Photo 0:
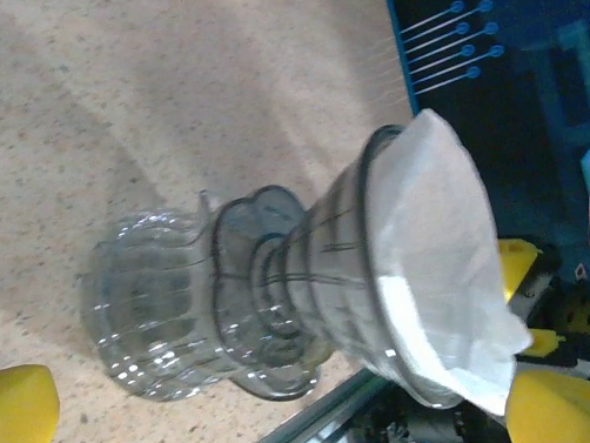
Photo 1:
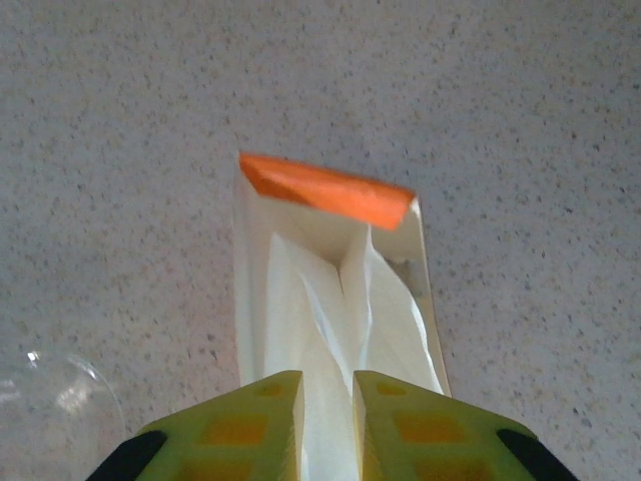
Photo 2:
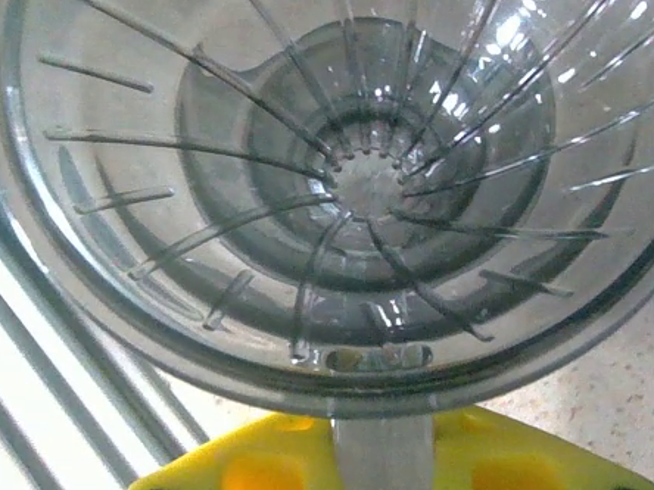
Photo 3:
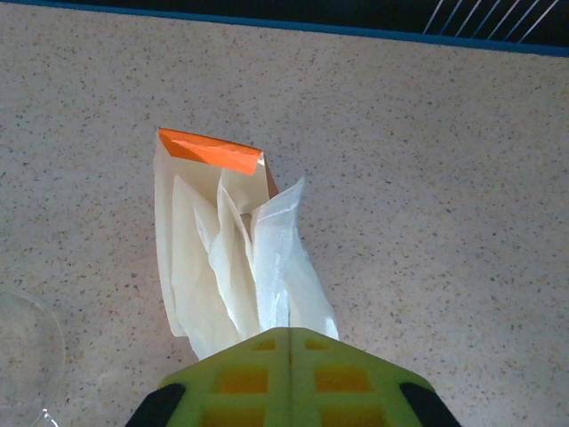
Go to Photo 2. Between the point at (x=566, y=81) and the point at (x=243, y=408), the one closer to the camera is the point at (x=566, y=81).
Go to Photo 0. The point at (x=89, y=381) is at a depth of 23.2cm.
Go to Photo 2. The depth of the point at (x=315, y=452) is 7.4cm.
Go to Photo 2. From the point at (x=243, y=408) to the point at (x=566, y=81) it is 20.5cm.
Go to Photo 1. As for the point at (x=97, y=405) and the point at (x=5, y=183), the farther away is the point at (x=5, y=183).
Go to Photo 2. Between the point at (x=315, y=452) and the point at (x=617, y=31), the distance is 8.8cm.
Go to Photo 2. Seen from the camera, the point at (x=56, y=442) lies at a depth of 27.8cm.
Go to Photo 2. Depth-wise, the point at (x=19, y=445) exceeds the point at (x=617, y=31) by 18.2cm.
